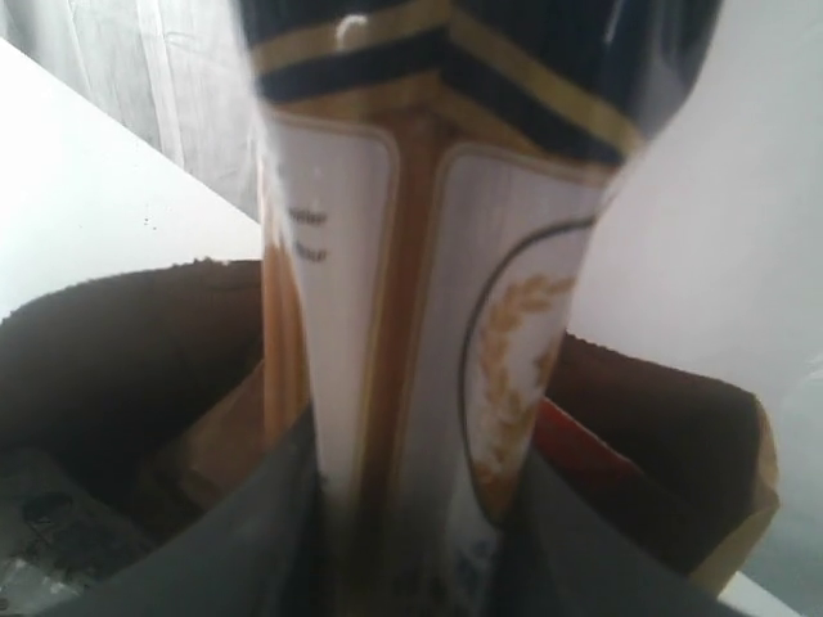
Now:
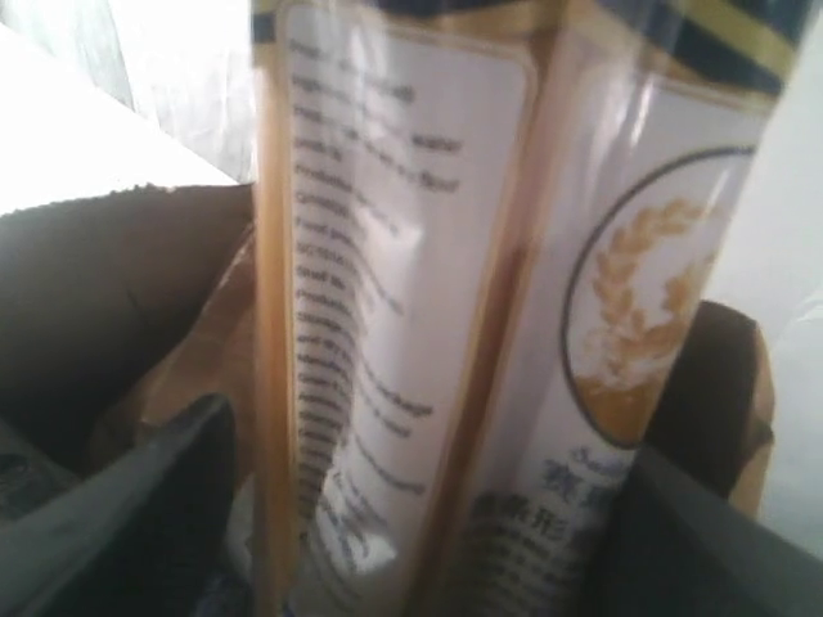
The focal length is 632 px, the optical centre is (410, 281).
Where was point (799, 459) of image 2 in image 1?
[803, 517]
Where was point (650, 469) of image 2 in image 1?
on the gripper
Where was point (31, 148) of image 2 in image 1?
[65, 186]
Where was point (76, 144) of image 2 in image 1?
[108, 183]
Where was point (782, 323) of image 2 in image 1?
[786, 382]
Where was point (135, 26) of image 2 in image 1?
[167, 70]
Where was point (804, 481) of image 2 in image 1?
[808, 539]
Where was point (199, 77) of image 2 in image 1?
[227, 121]
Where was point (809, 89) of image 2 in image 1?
[811, 163]
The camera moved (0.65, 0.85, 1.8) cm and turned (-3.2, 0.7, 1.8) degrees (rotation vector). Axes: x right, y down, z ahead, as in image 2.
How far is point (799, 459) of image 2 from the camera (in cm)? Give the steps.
Match in image 1: (803, 517)
Lens distortion: small
Corrected for the turn = (803, 517) rotated by (3.2, -0.7, -1.8) degrees = (792, 464)
Shift in x = 792 − 799 = -7 px, too small to triangulate
Depth by eye ≈ 44.5 cm
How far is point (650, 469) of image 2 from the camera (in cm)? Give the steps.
Match in image 1: it moves with the camera, so can't triangulate
Depth by eye ≈ 9.5 cm
